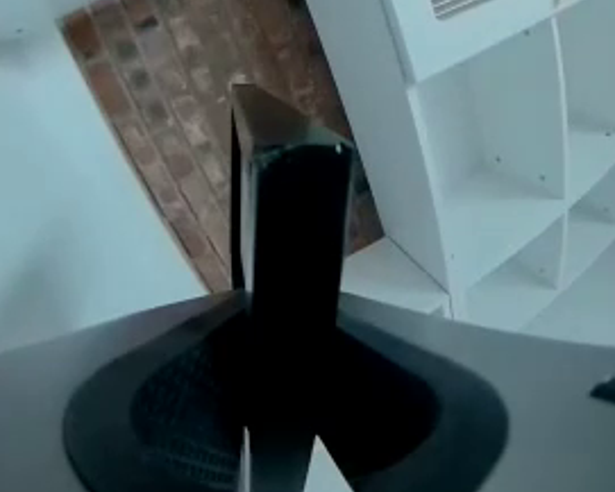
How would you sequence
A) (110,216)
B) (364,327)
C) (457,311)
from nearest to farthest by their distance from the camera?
1. (364,327)
2. (110,216)
3. (457,311)

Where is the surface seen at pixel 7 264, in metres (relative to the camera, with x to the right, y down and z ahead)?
(-0.307, 0.042, 0.297)

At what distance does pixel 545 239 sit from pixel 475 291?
0.771 feet

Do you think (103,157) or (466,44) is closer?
(466,44)

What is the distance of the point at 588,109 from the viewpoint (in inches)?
29.30

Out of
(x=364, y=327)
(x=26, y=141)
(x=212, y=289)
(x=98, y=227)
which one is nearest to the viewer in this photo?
(x=364, y=327)

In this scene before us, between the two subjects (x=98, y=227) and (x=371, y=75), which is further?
(x=98, y=227)

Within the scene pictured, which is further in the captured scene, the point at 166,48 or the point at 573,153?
the point at 573,153

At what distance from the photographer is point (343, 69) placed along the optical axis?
21.30 inches

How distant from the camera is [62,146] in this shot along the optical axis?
1.591 ft

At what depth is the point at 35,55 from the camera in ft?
1.321

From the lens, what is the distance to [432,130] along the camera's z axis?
733 millimetres

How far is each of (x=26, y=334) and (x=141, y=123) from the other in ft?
1.482

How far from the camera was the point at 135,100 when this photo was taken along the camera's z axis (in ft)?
1.866

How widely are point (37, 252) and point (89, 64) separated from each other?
388mm

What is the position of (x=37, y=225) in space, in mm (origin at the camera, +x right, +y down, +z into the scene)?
(-336, -3, 368)

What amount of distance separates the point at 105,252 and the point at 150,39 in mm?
399

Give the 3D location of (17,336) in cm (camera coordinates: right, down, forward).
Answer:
(-27.5, 11.0, 28.5)

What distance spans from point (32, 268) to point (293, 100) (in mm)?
554

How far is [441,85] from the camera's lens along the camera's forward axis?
0.681 meters

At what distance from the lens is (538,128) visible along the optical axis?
2.000ft

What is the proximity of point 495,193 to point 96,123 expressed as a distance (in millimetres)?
849

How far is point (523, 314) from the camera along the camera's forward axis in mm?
849
